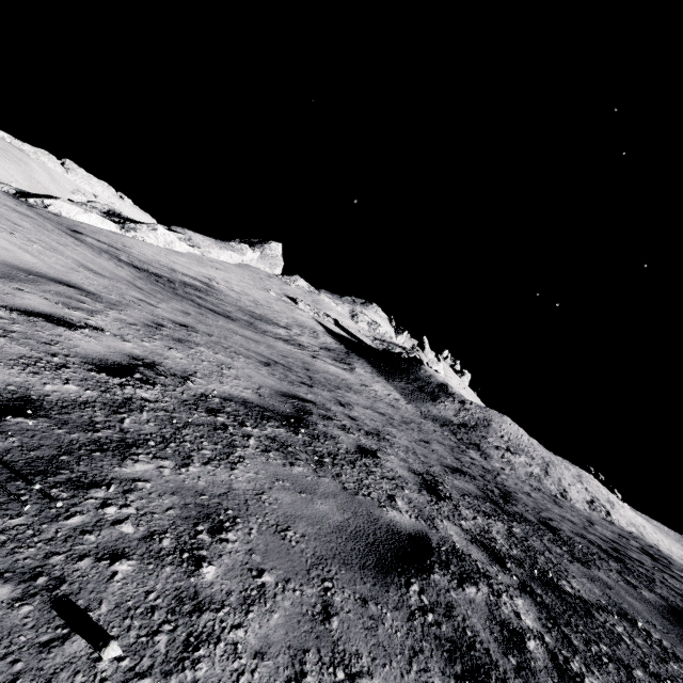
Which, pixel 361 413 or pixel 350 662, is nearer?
pixel 350 662

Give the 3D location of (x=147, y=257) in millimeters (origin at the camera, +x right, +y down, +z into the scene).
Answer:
(-12735, -5508, 22453)

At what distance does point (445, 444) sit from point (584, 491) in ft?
40.6

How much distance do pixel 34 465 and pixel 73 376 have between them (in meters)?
1.33

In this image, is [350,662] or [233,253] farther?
[233,253]

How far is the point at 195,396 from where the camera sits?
379 centimetres

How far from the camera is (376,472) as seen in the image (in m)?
4.16

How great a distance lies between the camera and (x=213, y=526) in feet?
6.01

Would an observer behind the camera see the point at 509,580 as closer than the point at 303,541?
No

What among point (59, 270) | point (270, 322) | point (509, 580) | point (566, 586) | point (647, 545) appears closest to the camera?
point (509, 580)

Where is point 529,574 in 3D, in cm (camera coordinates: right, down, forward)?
(187, 231, 339)

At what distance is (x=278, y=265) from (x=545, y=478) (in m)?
45.0

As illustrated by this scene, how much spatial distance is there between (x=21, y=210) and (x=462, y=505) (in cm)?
1158

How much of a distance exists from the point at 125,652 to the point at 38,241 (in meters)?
8.04

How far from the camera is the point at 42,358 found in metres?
2.77

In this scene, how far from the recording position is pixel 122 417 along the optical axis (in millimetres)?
2559

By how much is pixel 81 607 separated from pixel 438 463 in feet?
22.9

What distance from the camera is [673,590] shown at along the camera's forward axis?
534 centimetres

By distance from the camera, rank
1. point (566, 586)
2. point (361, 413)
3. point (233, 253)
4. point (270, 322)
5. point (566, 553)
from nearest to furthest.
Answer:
point (566, 586), point (566, 553), point (361, 413), point (270, 322), point (233, 253)

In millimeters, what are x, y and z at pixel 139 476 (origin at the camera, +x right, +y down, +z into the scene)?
(-1163, 776, 1964)

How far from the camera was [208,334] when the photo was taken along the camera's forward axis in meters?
8.09

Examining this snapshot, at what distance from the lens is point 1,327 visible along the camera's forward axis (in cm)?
288

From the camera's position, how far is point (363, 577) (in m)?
1.98
